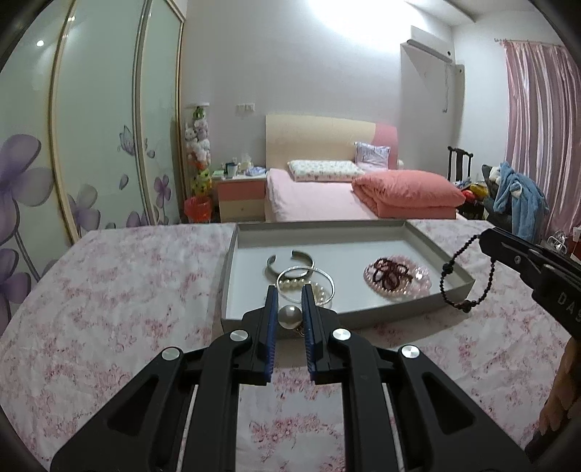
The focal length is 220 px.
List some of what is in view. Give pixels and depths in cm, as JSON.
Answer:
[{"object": "flowered bench", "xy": [120, 291], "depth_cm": 24.5}, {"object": "tray", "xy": [431, 255], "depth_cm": 32.7}]

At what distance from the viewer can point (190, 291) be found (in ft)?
0.865

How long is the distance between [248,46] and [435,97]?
2.352m

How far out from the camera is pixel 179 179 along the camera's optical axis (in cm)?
201.3

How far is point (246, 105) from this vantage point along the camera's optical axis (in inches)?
74.72

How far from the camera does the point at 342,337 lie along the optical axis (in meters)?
0.074

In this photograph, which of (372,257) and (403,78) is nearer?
(372,257)

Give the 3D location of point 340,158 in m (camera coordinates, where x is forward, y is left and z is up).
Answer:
(2.196, -0.532, 0.812)

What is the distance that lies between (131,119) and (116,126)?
198mm

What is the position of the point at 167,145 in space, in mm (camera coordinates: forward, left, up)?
(1642, 1073, 793)

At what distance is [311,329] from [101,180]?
4.122 ft

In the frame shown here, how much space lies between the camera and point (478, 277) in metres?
0.286

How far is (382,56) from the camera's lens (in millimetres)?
1762

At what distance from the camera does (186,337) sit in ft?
0.656

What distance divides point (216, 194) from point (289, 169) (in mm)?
760

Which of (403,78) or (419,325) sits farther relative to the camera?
(403,78)

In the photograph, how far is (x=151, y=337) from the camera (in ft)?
0.625

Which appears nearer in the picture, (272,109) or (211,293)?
(211,293)
